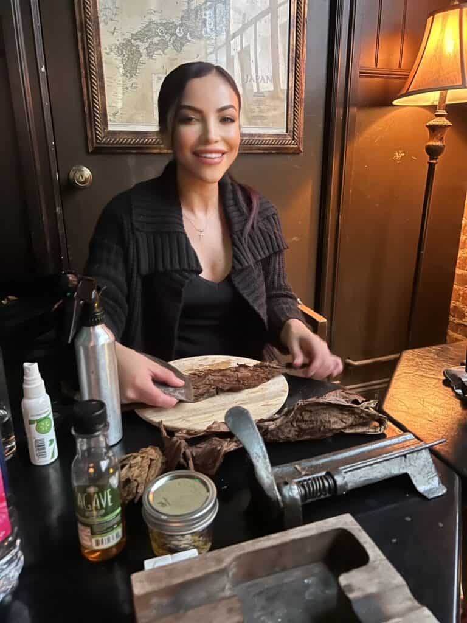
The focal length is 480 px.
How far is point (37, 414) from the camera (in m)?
0.708
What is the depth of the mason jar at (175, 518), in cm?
54.1
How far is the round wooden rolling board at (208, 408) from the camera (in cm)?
87.5
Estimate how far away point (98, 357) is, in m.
0.726
